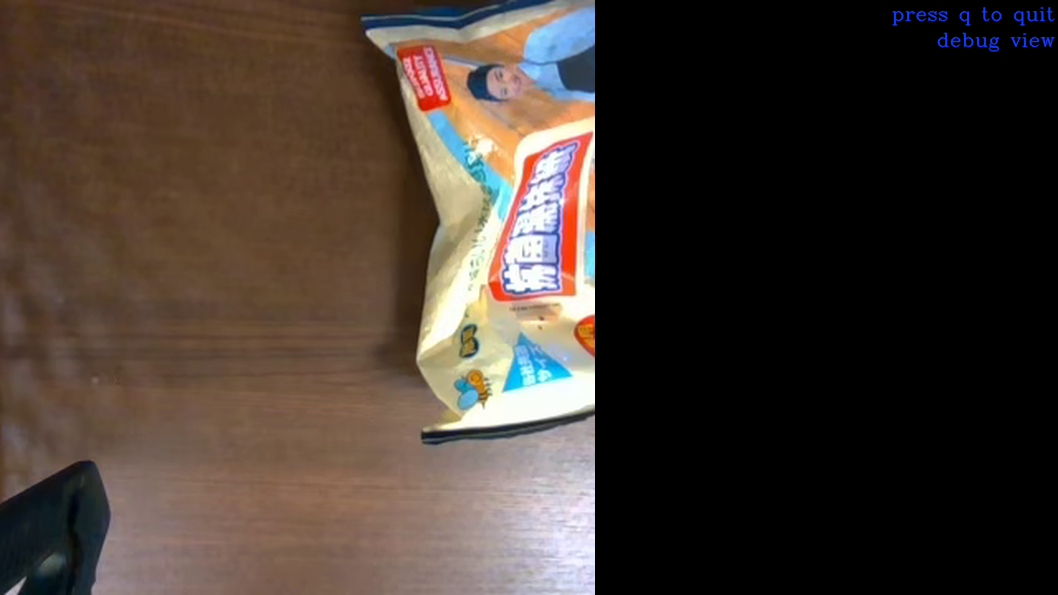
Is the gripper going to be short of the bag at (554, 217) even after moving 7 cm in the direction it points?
Yes
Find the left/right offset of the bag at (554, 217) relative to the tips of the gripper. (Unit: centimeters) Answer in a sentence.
The horizontal offset in the image from the tool tip to the bag at (554, 217) is 8.4 cm right.
